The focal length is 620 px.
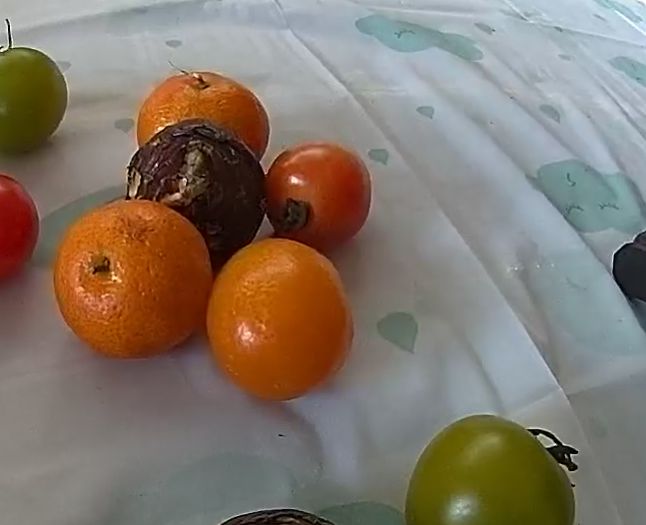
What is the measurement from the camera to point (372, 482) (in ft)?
0.46

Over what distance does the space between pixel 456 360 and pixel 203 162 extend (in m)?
0.09

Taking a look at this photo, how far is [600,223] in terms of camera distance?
234mm

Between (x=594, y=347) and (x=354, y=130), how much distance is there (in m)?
0.12

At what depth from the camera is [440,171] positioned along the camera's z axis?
0.23 metres

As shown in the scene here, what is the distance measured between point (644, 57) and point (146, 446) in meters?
0.44

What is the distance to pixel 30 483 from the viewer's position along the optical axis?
0.12 meters

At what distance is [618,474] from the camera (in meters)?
0.15

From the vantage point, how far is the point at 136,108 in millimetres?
221

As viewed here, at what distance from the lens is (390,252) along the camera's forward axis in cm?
19.2

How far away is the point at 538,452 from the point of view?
11.7cm

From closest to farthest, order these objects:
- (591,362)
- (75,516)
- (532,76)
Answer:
(75,516)
(591,362)
(532,76)

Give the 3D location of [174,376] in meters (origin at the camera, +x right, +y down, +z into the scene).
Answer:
(-0.037, 0.028, 0.147)

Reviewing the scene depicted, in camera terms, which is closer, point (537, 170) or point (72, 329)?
point (72, 329)

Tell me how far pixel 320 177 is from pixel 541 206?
10.3 cm

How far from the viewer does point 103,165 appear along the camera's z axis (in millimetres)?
197

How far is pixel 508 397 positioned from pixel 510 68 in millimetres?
212

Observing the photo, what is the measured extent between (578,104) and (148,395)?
26.9cm

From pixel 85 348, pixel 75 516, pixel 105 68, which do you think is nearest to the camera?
pixel 75 516

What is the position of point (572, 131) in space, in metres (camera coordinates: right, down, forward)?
(0.120, -0.069, 0.280)

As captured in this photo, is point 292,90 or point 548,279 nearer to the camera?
point 548,279

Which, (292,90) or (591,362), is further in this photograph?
(292,90)

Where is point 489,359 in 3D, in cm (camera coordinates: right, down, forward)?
(4.8, 2.6, 17.1)
